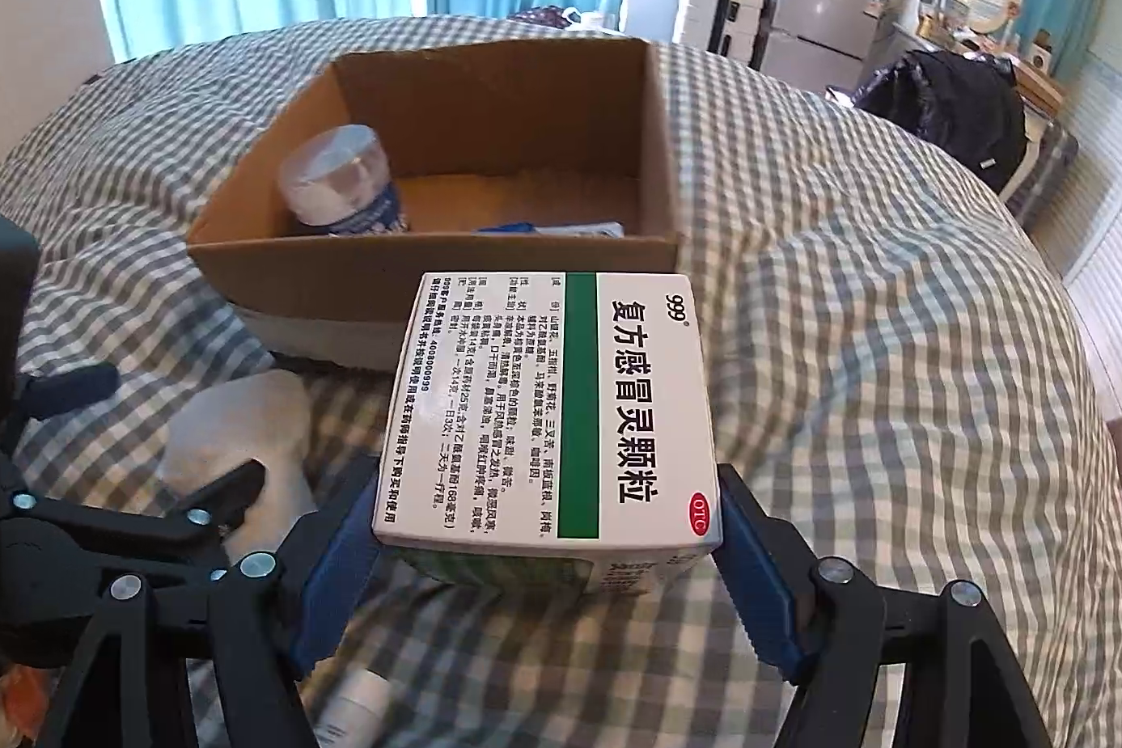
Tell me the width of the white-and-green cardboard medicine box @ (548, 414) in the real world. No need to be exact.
Roughly 8 cm
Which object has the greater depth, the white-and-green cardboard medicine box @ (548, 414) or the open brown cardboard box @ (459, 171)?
The open brown cardboard box
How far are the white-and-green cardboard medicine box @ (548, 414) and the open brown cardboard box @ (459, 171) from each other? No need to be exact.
Roughly 30 cm
